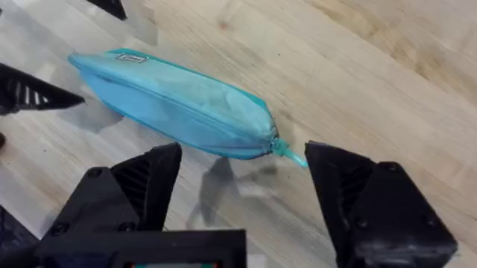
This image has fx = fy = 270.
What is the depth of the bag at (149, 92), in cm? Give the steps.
Actual span ~ 25.4 cm
Endpoints: (70, 63), (287, 144)
Span in the image = sqrt((287 - 70)**2 + (144 - 63)**2) = 232 px
Distance from the camera = focal length * actual span / span in the image = 270 * 25.4 / 232 = 29.6 cm
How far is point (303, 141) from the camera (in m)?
0.33
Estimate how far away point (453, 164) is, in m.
0.32
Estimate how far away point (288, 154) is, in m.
0.32
